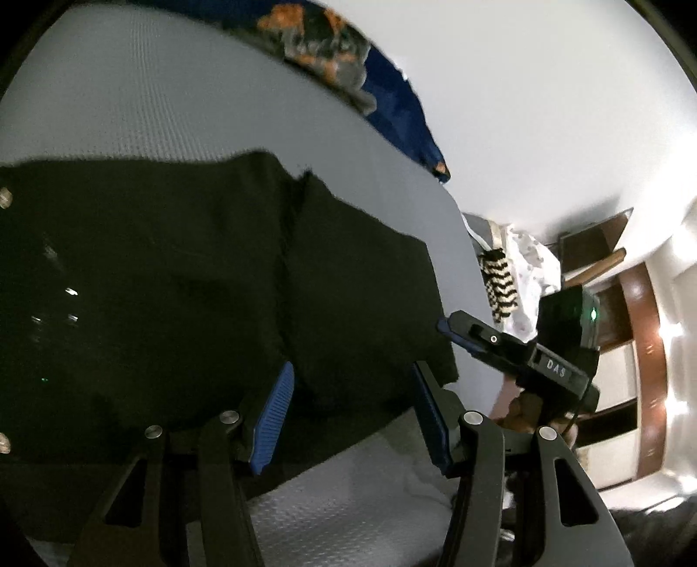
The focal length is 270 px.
depth from camera for the grey mattress near 175,95
16.2 centimeters
Where along the depth axis is the surface at 426,347, counting from the camera?
29.9 centimeters
Pick the farther one: the surface at 173,406 or the surface at 444,153.
the surface at 444,153
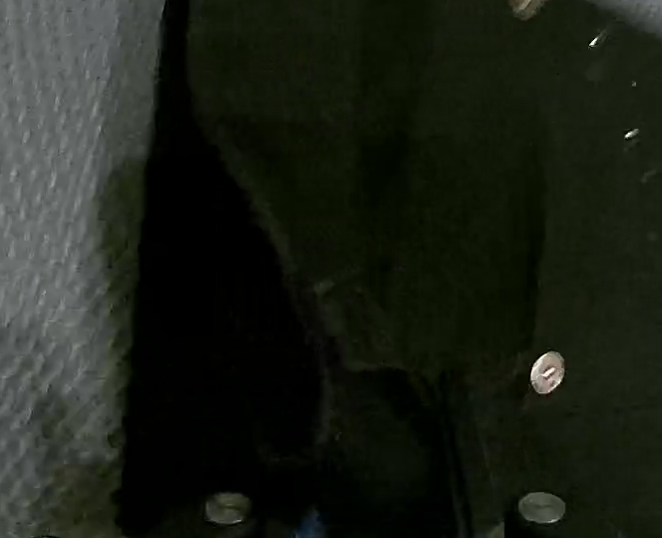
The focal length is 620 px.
depth from camera for the surface at 325,183
15.4 centimeters
Where along the depth axis is the surface at 415,66, counting from the camera?
17.8 centimeters
Pick the farther one: the surface at 118,141 or the surface at 641,268.
the surface at 641,268
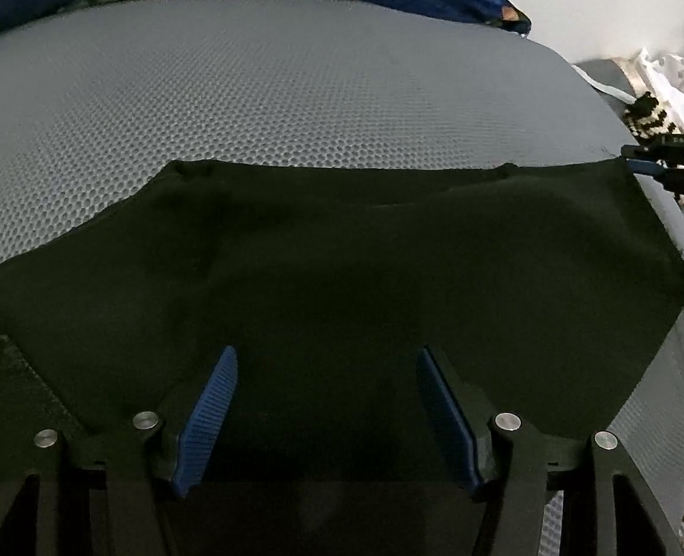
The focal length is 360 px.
depth from camera for the surface at 109,251
13.6 centimeters
Where along the depth axis is the surface at 289,192, counting from the camera?
17.7 centimeters
Pick the farther one: the surface at 406,189 or the surface at 576,112.
the surface at 576,112
